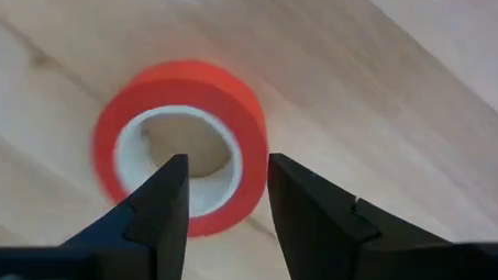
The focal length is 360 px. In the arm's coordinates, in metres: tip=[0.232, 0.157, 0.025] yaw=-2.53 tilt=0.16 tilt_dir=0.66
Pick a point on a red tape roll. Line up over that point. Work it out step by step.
Red tape roll: pixel (179, 145)
Going straight down, the gripper lands at: (240, 156)
Error right in the image ≈ -0.026 m
Error up in the image ≈ -0.010 m (measured in the arm's xy plane; from this camera angle, the point appears above the landing spot)
Image right, in the arm's axes = (cos(yaw), sin(yaw)) = (cos(-2.53), sin(-2.53)) = (-0.819, -0.574)
Image up, in the arm's axes = (-sin(yaw), cos(yaw)) = (0.574, -0.819)
Move = error right * image right + error up * image up = -0.026 * (-0.819, -0.574) + (-0.010) * (0.574, -0.819) = (0.016, 0.023) m
Target = tip + move = (0.232, 0.157) + (0.016, 0.023) = (0.248, 0.180) m
Length of the move = sqrt(0.016^2 + 0.023^2) = 0.028 m
Lined up before the move (within 0.02 m)? 0.028 >= 0.02, so no
